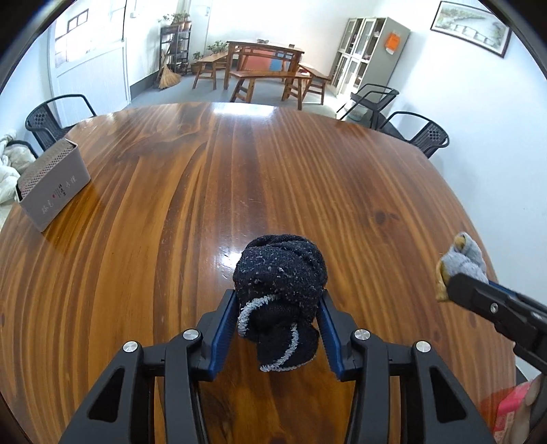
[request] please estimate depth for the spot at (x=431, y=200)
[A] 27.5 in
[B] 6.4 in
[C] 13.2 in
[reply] C
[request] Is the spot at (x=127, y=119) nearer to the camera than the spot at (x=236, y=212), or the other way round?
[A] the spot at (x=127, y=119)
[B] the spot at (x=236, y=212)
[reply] B
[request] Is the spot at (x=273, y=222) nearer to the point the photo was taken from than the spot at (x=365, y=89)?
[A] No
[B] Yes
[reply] B
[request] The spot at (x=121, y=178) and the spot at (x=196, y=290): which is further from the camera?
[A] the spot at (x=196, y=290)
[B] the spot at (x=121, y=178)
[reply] B
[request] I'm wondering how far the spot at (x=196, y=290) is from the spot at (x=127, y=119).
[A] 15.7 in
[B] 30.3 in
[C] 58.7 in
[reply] A
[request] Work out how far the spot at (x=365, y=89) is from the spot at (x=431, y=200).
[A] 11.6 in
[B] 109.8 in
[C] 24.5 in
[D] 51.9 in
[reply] B
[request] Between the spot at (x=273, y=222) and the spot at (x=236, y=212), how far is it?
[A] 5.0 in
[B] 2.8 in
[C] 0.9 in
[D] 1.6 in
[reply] D
